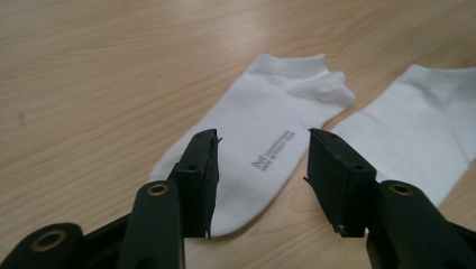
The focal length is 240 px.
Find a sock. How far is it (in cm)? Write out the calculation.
Pixel: (286, 95)
Edges: (219, 101), (294, 168)
Apparent size = √((294 - 219)² + (168 - 101)²) = 101 px
Physical size ≈ 7.9 cm
Depth = focal length × physical size / apparent size = 240 × 7.9 / 101 = 18.8 cm
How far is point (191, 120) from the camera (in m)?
0.195
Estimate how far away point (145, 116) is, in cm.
19.6
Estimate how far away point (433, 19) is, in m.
0.277
